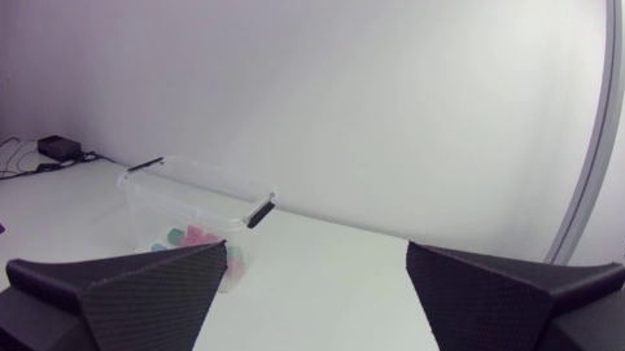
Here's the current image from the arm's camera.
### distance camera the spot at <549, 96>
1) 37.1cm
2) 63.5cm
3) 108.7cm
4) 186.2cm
2)

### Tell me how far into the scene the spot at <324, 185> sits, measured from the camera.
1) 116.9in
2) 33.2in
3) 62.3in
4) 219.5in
2)

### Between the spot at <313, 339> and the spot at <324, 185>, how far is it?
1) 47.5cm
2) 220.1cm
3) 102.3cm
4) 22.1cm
1)

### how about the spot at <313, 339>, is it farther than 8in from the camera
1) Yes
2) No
1)

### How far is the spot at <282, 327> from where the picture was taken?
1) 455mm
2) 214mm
1)

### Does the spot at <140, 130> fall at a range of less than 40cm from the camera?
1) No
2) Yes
1)

